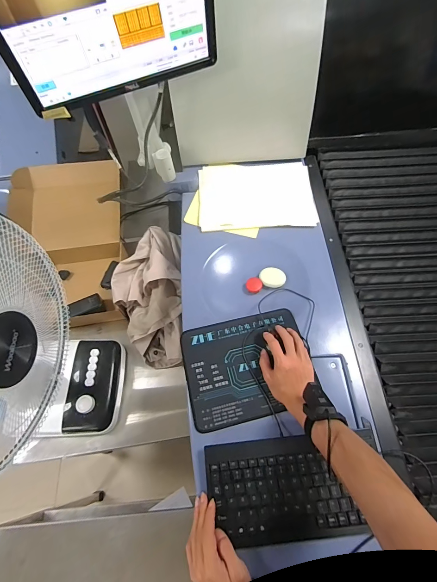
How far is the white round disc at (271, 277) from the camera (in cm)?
71.6
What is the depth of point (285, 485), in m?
0.48
